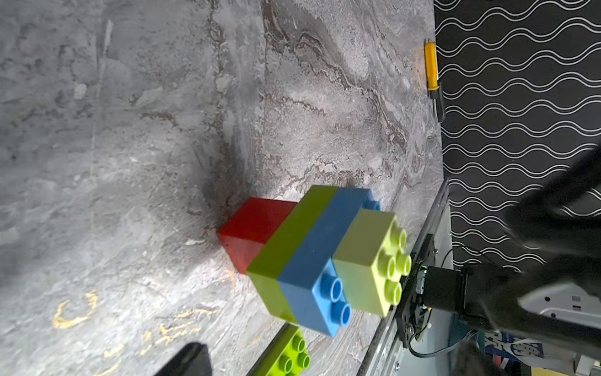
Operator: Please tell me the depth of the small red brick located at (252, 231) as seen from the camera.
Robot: 0.170m.
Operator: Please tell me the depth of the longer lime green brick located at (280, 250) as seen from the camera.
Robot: 0.147m.
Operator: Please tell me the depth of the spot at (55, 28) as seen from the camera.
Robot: 0.120m.
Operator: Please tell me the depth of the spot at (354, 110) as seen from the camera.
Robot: 0.307m.
